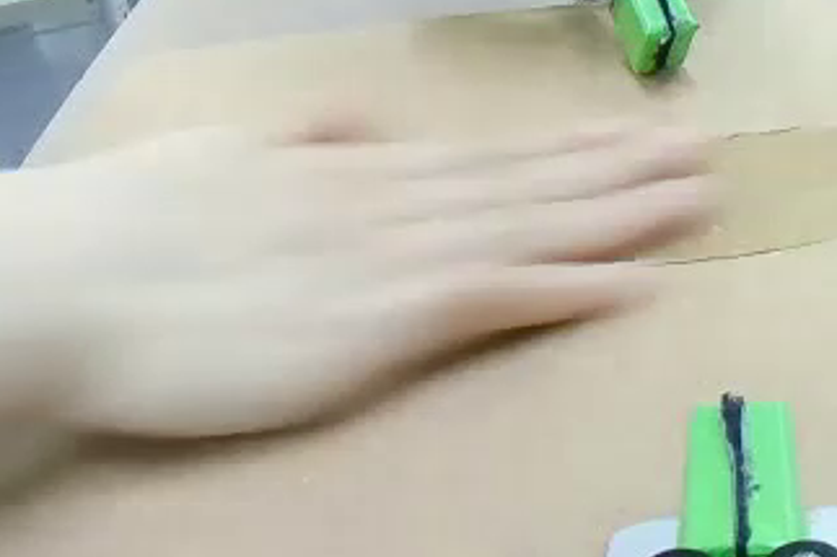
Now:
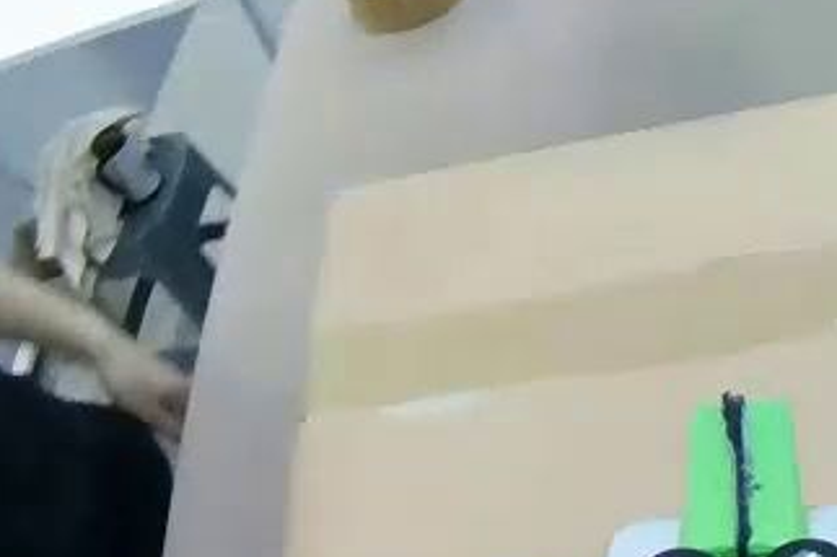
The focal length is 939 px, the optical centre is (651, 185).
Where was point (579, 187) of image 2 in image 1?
[494, 50]
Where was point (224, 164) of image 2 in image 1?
hidden
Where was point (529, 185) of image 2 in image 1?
[419, 48]
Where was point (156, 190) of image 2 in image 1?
out of view
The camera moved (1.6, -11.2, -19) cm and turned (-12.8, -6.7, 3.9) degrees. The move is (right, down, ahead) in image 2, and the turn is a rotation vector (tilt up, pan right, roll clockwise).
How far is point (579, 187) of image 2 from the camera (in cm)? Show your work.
Match in image 1: (494, 50)
Lens distortion: small
With the camera's turn undone = (494, 50) rotated by (12.8, 6.7, -3.9) degrees = (583, -164)
Parallax in y = -164 - 187 = -351 px
Pixels from centre = -164 - 185 = -349 px
Depth = (focal length * move down - pixels from centre * move ahead) / parallax = (939 * (-11.2) - (-349) * (-19)) / (-351) = (-10516.8 - 6631) / (-351) = -17147.8 / (-351) = 48.9 cm
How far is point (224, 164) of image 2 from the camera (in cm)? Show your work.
Match in image 1: hidden, so can't triangulate
Depth ≈ 206.9 cm
